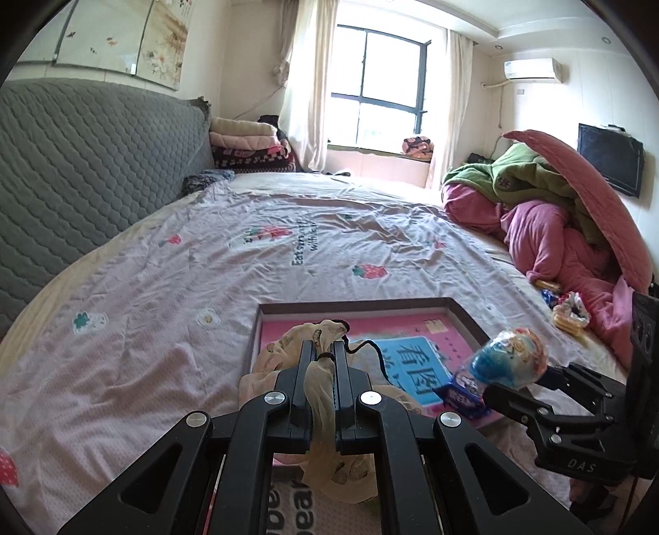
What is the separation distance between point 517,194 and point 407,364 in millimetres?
817

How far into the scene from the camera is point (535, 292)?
493mm

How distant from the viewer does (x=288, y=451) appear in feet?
0.211

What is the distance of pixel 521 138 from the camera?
0.536 metres

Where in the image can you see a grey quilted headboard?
(90, 173)

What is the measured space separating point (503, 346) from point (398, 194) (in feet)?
3.977

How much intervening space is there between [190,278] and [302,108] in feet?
8.192

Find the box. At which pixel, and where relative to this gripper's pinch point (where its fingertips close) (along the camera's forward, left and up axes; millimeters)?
(369, 331), offset (218, -62, -33)

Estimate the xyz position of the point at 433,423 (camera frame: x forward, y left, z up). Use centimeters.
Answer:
(6.6, -3.4, -4.4)

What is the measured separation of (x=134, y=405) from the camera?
0.196 metres

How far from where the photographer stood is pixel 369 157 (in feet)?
8.710

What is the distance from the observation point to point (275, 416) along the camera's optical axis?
7.2 cm

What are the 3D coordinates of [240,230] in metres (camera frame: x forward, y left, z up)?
(0.614, 0.216, 0.133)

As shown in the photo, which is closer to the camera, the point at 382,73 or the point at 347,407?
the point at 347,407

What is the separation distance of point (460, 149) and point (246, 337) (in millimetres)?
3323

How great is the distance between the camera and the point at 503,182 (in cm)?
72.5

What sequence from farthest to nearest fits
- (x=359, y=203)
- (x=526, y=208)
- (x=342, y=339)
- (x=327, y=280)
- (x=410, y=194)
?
(x=410, y=194) > (x=359, y=203) > (x=526, y=208) > (x=327, y=280) > (x=342, y=339)

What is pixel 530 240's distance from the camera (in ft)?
1.849

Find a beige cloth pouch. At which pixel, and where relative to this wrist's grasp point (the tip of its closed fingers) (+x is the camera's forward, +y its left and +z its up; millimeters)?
(321,382), offset (-39, 1, -3)
